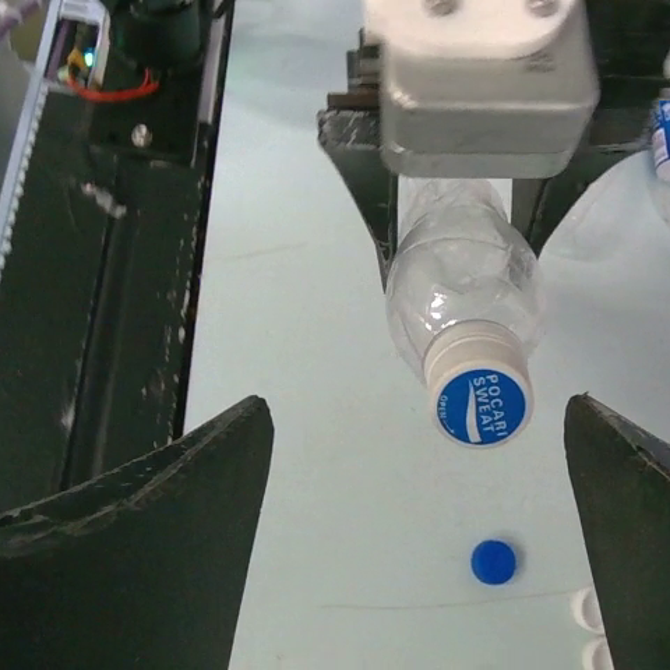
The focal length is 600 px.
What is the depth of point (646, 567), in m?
0.09
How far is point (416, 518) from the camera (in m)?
0.42
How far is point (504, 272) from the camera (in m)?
0.21
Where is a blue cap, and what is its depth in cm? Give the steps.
Pixel: (493, 557)
Endpoints: (471, 562), (515, 562)
Apparent size = 515 - 471 = 44 px
Actual size ≈ 3.2 cm
Distance from the camera = focal length · actual size / apparent size = 600 · 3.2 / 44 = 43.6 cm
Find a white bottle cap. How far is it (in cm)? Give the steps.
Pixel: (476, 363)
Endpoints: (466, 321), (490, 446)
Apparent size = √((490 - 466)² + (446 - 321)²) = 127 px
Actual size ≈ 3.8 cm
Distance from the camera = focal length · actual size / apparent size = 600 · 3.8 / 127 = 18.0 cm
